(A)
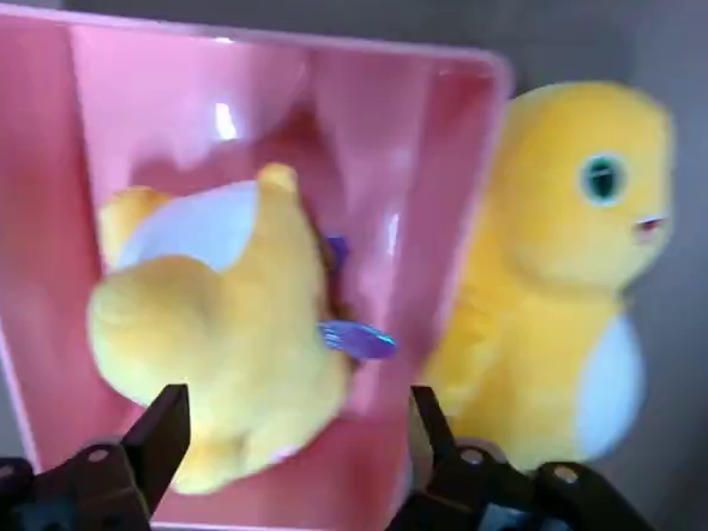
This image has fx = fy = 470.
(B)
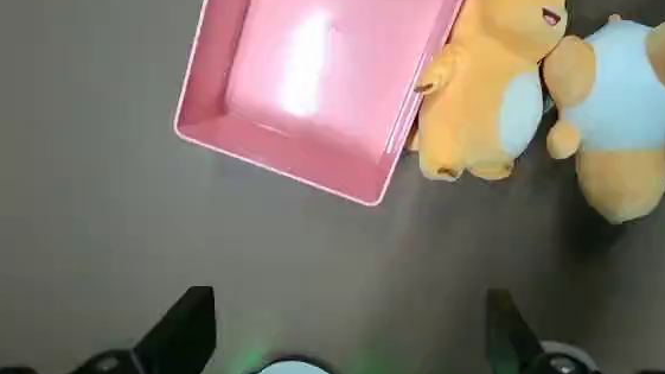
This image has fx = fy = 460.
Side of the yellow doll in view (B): right.
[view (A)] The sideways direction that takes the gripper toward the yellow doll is left.
